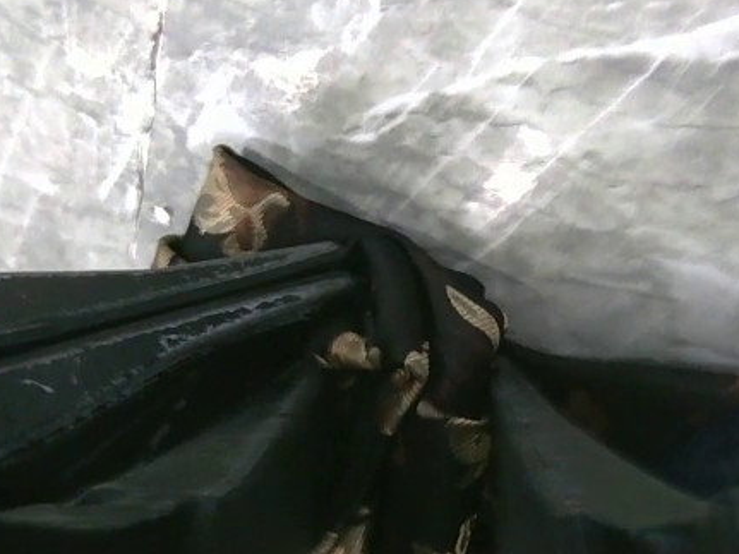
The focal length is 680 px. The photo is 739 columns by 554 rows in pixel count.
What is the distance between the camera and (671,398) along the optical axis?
122 millimetres

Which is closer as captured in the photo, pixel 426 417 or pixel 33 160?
pixel 426 417

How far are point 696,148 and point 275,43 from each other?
9.1cm

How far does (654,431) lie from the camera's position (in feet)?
0.406

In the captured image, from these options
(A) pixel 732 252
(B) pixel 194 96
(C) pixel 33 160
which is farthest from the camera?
(C) pixel 33 160

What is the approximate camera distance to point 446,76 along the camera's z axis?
13.3 centimetres

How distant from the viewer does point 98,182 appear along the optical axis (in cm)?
19.7

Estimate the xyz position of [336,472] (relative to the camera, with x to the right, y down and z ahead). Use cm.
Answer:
(-0.6, 3.9, 13.4)

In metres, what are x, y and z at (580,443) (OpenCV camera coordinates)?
(0.030, 0.024, 0.093)

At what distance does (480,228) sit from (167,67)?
3.48 inches

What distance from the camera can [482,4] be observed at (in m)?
0.125

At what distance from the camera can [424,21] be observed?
0.432 ft

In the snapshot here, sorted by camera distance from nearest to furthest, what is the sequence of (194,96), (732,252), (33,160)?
(732,252)
(194,96)
(33,160)

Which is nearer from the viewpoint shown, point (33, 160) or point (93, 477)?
point (93, 477)

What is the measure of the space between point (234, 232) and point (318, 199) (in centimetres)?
2.1

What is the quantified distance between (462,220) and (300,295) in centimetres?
3.7

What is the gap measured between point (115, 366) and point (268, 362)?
31mm

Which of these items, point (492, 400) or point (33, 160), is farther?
point (33, 160)

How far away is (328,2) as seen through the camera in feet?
0.463

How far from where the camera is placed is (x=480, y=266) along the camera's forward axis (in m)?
0.143

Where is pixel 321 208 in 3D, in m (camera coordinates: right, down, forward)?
(-0.010, -0.015, 0.152)

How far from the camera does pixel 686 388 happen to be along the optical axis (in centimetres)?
12.1

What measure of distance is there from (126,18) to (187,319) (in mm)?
90
